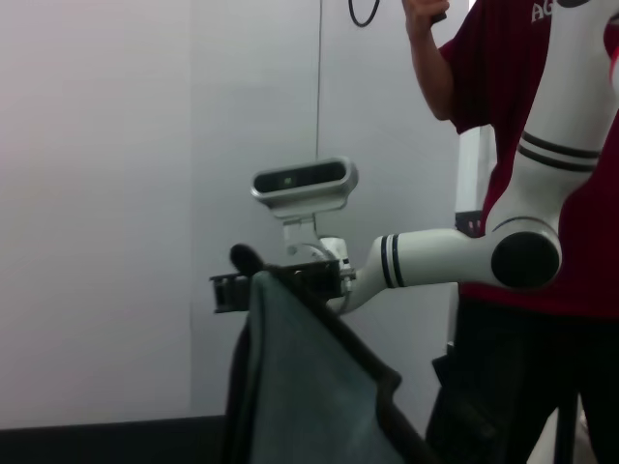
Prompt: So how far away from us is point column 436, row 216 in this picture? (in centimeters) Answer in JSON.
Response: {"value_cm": 131.1}

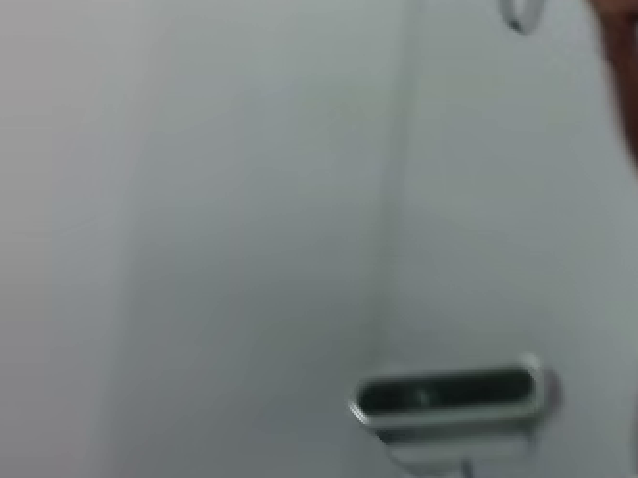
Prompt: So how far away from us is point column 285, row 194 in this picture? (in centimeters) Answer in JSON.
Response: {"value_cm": 103.9}

